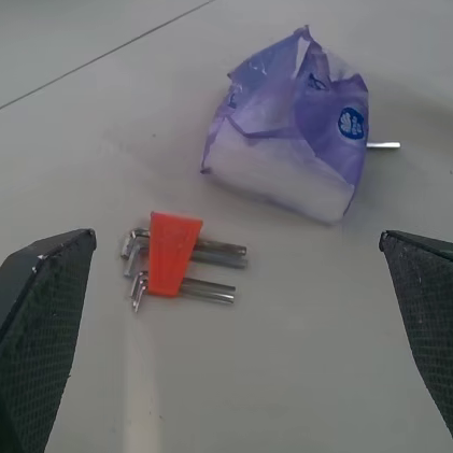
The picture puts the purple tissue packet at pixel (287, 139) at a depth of 0.238m.
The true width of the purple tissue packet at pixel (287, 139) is 0.095m.
